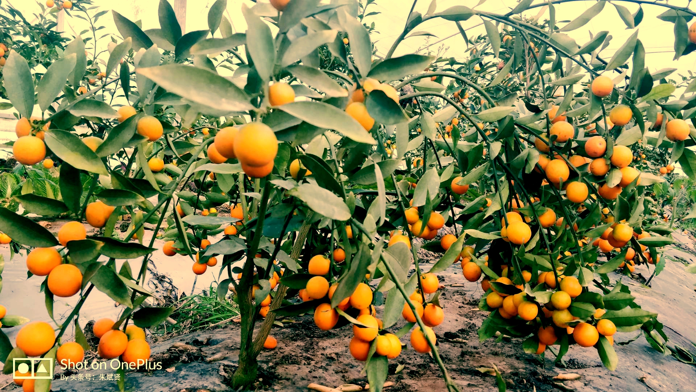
Q: camera to the spot at pixel (204, 81) distance pls
A: 33.9 cm
Q: Is the green leaf at (198, 86) more distant from the camera than 17 cm? (yes/no)
A: yes
Q: Could you estimate how far the spot at pixel (258, 151) is from the camera?
A: 34.1 cm
Q: closer one? the spot at pixel (73, 154) / the ripe orange at (255, 144)
A: the ripe orange at (255, 144)
Q: Along the viewing direction, how far away is the spot at pixel (34, 101)?
A: 47.4 cm
